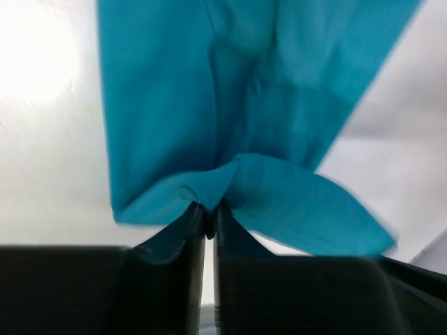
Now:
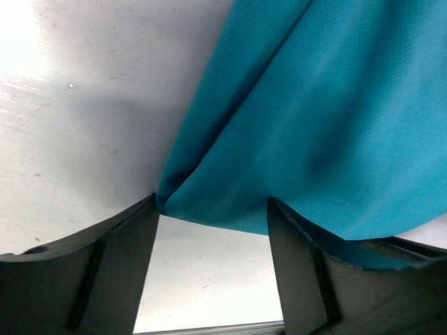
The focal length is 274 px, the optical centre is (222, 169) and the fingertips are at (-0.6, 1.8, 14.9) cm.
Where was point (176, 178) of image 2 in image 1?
[114, 200]
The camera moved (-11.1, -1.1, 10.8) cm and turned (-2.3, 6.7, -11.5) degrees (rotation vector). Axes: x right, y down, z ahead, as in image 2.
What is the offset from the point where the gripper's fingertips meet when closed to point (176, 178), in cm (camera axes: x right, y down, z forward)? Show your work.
Same point in image 1: (114, 200)
Lens distortion: small
Without the rotation = (114, 200) rotated by (2.3, -6.7, 11.5) degrees = (72, 164)
Disparity in x = 72 - 176 = -104 px
Pixels from centre = 72 - 222 = -150 px
Depth = (focal length · move right - pixels from centre · move ahead) / disparity = (274 · (-11.1) - (-150) · 10.8) / (-104) = (-3041.4 - (-1620)) / (-104) = -1421.4 / (-104) = 13.7 cm
Right of the camera = (x - centre x) · depth / focal length = (176 - 222) · 13.7 / 274 = -2.3 cm
Down from the camera = (y - centre y) · depth / focal length = (178 - 169) · 13.7 / 274 = 0.5 cm
Offset = (right, down, depth) - fingertips = (-2.3, 0.5, 13.7) - (-0.6, 1.8, 14.9) = (-1.7, -1.3, -1.2) cm
Is that point where the fingertips would close? maybe
